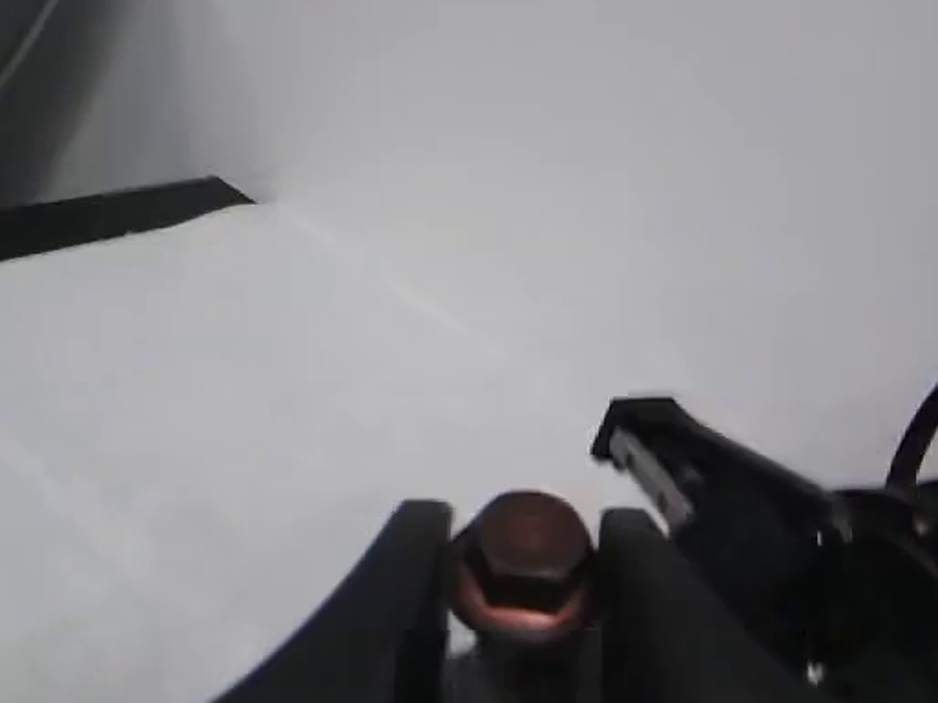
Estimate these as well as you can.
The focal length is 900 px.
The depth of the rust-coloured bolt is 4.2 inches.
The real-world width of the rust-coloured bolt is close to 0.6 inches.
